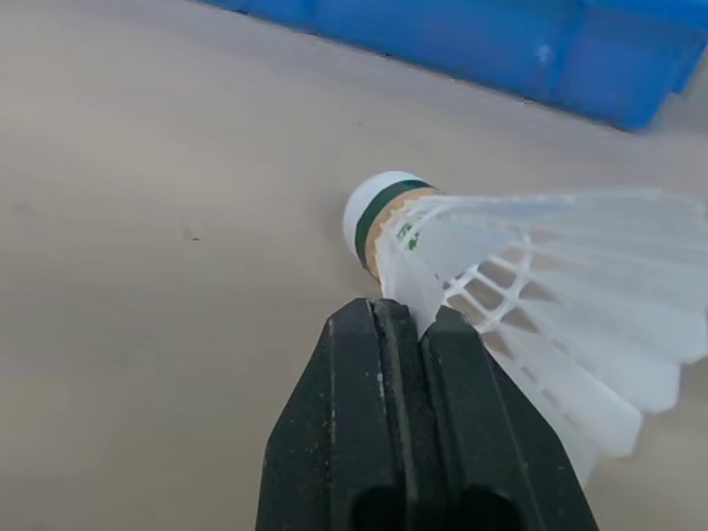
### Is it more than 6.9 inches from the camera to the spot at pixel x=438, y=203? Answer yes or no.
no

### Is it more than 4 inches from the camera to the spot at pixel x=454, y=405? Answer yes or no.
no

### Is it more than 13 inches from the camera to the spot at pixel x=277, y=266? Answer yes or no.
no

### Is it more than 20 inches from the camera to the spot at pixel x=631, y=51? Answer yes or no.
no

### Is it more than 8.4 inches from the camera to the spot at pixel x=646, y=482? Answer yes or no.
no

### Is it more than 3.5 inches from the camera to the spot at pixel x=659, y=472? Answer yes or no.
yes

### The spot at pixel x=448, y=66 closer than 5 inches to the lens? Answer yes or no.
no

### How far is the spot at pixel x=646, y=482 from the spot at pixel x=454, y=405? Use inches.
3.2 inches

